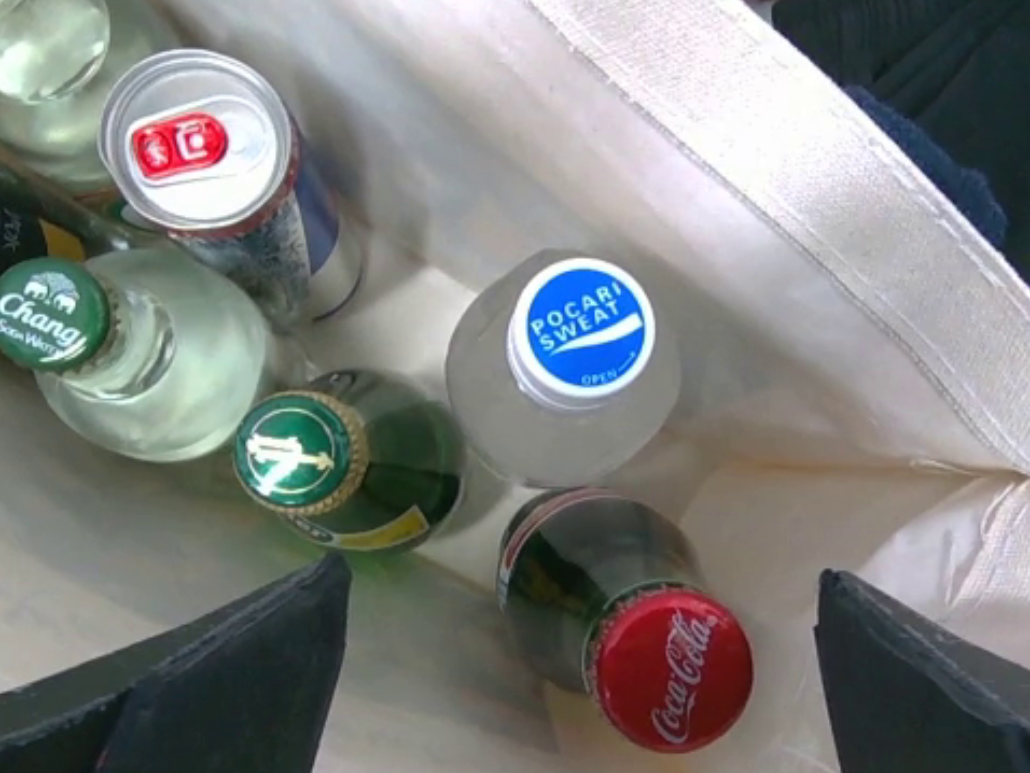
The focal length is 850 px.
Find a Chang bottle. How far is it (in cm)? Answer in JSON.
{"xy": [46, 313], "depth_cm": 19.5}
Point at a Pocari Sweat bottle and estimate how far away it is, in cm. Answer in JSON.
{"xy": [578, 334], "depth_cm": 17.2}
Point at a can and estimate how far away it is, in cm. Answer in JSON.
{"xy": [192, 143], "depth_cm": 23.4}
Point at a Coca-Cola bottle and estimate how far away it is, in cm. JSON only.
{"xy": [671, 668], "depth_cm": 13.5}
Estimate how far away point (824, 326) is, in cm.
16.9
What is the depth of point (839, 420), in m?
0.207
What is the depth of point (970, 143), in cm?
37.0
